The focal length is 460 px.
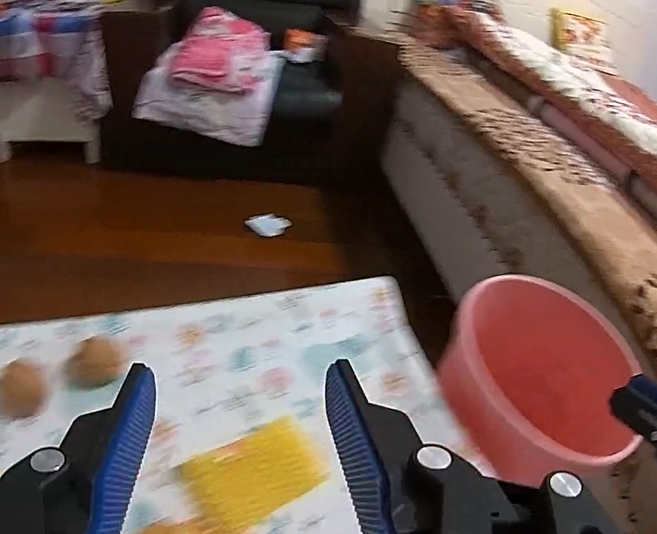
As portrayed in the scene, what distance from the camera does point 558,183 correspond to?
2.617 feet

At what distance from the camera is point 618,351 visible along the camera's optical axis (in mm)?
419

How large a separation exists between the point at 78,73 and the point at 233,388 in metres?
1.230

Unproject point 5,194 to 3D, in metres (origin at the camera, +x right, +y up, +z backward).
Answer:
(-1.015, 0.233, -1.179)

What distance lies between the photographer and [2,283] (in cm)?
92.7

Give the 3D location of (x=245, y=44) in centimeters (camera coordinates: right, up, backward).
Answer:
(-23.8, 70.0, -130.5)

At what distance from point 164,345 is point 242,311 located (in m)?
0.072

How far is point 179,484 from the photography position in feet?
0.848

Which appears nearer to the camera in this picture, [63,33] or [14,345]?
[14,345]

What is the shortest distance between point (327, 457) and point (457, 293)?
839 mm

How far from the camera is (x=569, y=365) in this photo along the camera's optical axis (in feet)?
1.568

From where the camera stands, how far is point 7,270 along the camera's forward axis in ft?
3.163

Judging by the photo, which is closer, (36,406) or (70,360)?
(36,406)

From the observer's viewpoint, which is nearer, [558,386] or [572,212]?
[558,386]

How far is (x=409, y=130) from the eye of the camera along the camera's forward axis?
1338 mm

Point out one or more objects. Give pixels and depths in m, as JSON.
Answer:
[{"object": "black armchair", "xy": [306, 91], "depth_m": 1.326}, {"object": "yellow sponge", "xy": [255, 472], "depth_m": 0.268}]

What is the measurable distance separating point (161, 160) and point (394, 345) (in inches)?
47.88

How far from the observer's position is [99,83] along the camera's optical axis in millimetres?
1150
